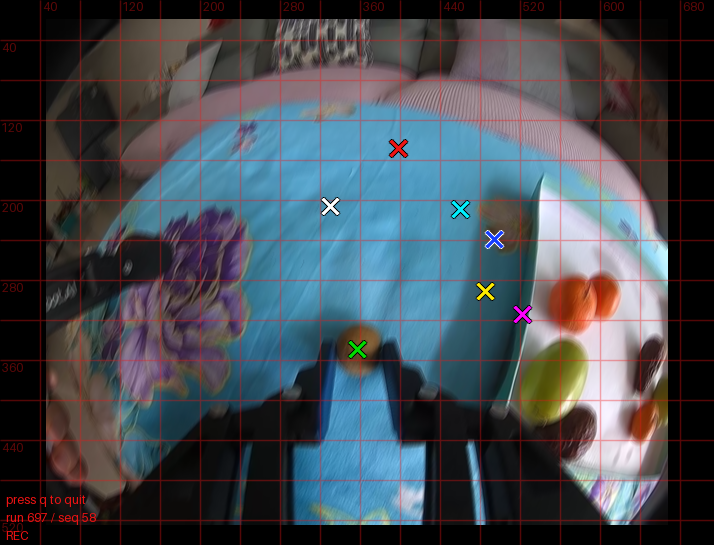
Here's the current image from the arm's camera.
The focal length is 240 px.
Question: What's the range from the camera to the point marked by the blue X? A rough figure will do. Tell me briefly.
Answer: Around 0.16 meters.

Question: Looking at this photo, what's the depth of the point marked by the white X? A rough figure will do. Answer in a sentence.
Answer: That's 0.19 meters.

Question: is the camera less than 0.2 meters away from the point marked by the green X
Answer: Yes

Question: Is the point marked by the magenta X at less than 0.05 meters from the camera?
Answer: No

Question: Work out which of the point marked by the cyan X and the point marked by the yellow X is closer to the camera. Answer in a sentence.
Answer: The point marked by the yellow X is the nearer one.

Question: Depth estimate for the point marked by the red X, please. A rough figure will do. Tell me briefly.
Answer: 0.23 meters, roughly.

